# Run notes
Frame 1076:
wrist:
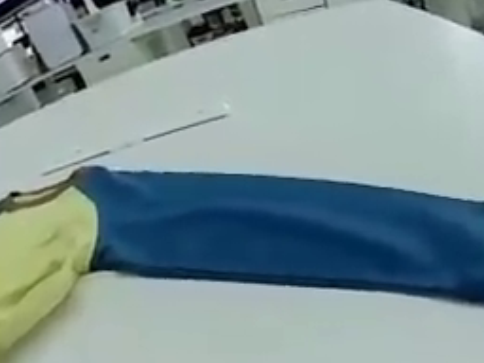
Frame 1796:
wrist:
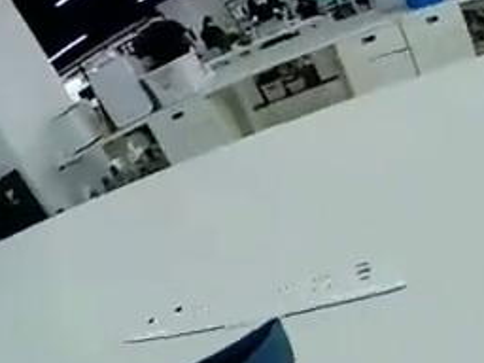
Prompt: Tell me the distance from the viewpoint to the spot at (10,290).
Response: 26.5 inches.

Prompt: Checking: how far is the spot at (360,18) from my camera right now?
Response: 99.8 inches.

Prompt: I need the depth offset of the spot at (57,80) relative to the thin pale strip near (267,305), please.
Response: 104.9 inches.

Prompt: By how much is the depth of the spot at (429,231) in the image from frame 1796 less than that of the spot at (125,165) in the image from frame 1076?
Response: 4.7 inches.

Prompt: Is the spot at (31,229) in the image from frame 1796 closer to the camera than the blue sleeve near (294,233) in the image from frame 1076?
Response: Nope.

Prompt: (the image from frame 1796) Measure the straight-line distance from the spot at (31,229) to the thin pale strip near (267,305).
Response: 39.3 inches.

